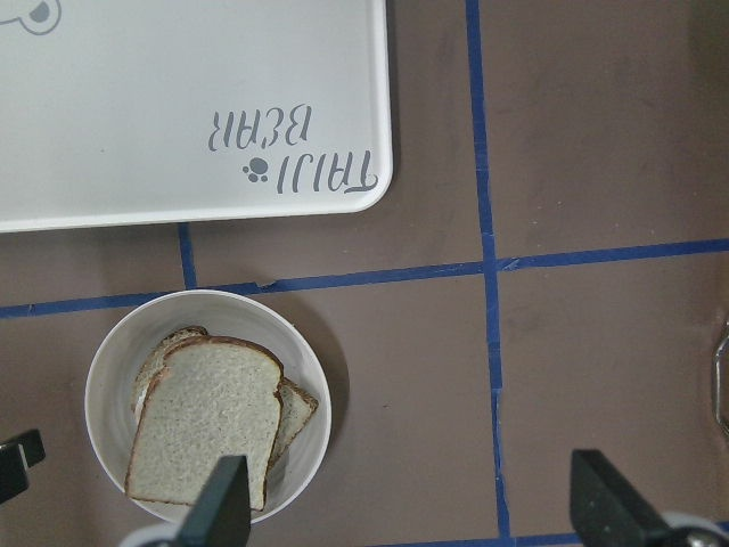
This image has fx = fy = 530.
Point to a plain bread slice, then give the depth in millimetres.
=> [205, 427], 407 mm
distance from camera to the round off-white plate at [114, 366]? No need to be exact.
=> 433 mm.
